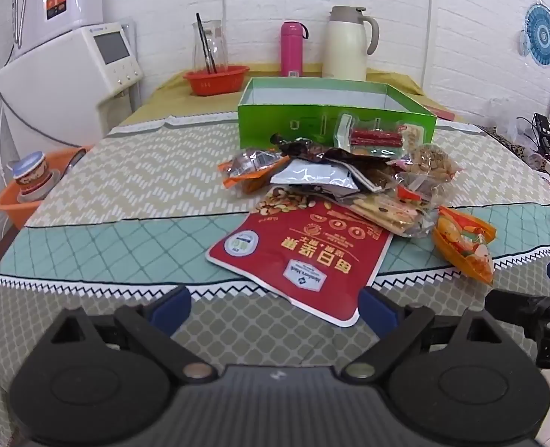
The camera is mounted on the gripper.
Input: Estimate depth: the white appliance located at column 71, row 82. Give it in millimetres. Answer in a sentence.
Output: The distance from the camera to the white appliance located at column 71, row 82 is 515 mm.
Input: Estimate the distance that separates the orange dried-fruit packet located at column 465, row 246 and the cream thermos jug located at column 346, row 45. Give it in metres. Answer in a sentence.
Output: distance from the orange dried-fruit packet located at column 465, row 246 to the cream thermos jug located at column 346, row 45 is roughly 0.672 m
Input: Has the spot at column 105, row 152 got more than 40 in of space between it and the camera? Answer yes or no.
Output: no
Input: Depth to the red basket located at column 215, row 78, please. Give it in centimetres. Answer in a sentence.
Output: The range from the camera to the red basket located at column 215, row 78 is 62.2 cm.
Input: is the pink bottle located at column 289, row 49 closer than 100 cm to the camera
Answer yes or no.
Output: yes
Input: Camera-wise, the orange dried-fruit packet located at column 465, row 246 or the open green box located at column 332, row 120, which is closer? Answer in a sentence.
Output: Comparing how far the orange dried-fruit packet located at column 465, row 246 and the open green box located at column 332, row 120 are from the camera, the nearer is the orange dried-fruit packet.
